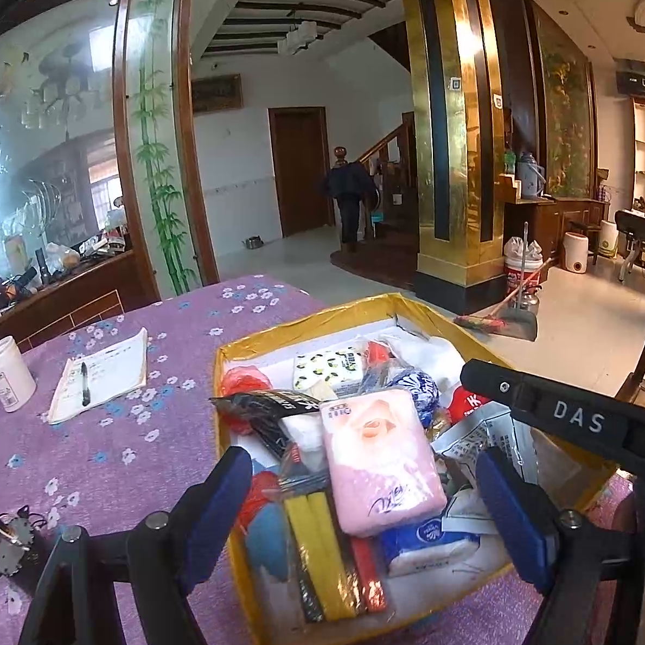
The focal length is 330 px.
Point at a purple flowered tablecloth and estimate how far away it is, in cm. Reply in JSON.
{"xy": [94, 466], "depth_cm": 24.8}
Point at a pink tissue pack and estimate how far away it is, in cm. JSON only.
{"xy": [381, 459], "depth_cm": 17.0}
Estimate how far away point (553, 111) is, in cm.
224.8
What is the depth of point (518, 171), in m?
1.929
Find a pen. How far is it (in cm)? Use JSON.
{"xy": [85, 389], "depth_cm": 35.9}
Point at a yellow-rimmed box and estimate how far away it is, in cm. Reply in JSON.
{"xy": [310, 319], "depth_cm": 37.7}
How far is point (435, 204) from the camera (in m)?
1.956
